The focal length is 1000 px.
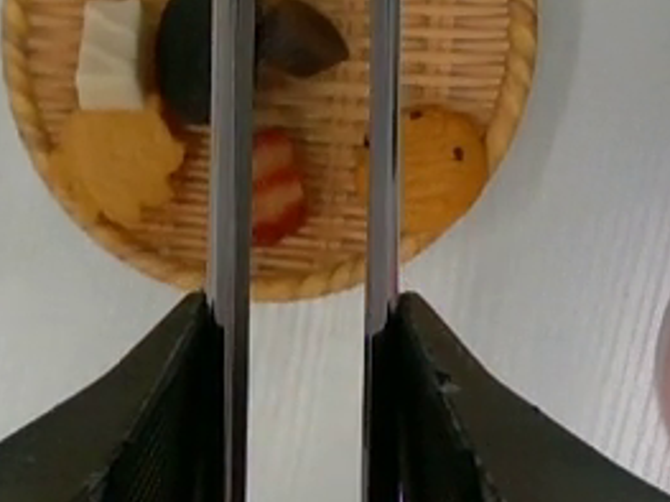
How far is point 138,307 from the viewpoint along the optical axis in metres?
0.355

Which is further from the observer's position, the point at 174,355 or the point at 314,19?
the point at 314,19

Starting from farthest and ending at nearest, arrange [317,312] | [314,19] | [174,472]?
[317,312], [314,19], [174,472]

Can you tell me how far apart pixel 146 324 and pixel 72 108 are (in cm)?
8.0

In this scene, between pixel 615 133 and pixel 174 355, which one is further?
pixel 615 133

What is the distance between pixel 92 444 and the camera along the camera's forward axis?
89 mm

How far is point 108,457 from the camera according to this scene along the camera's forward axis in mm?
85

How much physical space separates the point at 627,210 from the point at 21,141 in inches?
8.37

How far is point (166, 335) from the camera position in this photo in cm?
12.2

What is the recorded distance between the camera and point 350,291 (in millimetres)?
343

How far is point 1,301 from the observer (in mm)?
362

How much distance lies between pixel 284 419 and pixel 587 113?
0.146 metres

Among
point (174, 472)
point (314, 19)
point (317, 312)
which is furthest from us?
point (317, 312)

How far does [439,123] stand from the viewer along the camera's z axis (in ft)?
1.014

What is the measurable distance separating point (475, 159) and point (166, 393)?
21.9 cm

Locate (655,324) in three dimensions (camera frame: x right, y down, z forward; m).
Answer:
(0.105, 0.024, 0.330)

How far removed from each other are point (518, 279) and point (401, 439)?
0.209 meters

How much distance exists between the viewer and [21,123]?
33.2cm

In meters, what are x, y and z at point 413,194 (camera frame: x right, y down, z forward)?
(0.024, -0.018, 0.311)

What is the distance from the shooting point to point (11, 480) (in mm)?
80

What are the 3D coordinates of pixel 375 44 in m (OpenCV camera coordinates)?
(0.013, -0.067, 0.319)

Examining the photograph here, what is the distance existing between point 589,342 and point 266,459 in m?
0.117
